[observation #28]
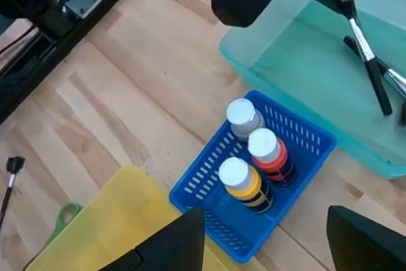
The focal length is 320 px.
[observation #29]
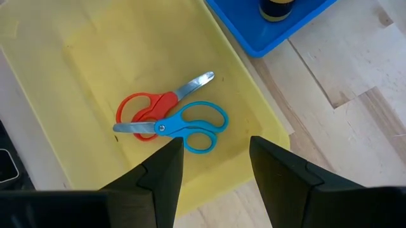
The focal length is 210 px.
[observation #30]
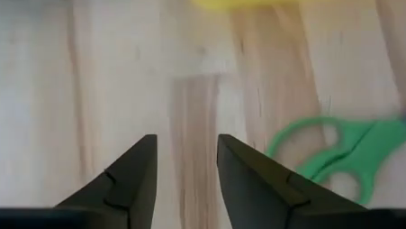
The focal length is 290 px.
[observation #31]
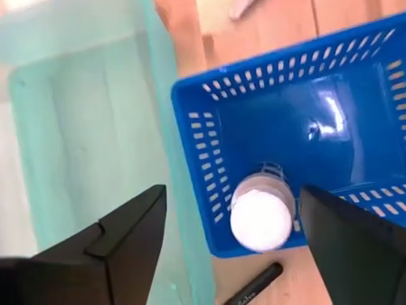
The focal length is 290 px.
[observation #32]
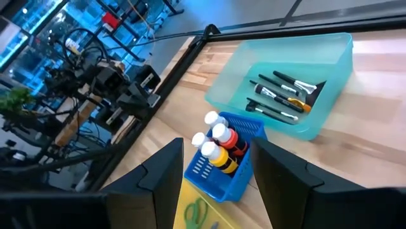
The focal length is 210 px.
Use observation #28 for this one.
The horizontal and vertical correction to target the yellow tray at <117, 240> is 17 centimetres to the left and 17 centimetres down.
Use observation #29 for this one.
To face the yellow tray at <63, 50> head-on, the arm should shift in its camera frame up.
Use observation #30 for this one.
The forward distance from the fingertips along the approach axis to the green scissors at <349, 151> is 5 centimetres.
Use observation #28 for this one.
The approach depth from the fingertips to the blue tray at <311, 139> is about 23 centimetres.
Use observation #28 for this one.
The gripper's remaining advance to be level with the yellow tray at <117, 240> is 26 centimetres.
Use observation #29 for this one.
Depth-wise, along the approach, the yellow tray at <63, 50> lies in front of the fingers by 18 centimetres.
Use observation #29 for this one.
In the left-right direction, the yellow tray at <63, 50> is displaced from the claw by 19 centimetres to the left.
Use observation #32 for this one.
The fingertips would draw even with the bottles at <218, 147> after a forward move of 21 centimetres.
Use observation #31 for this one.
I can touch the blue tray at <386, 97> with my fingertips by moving 12 centimetres to the right, 2 centimetres up and 11 centimetres forward.
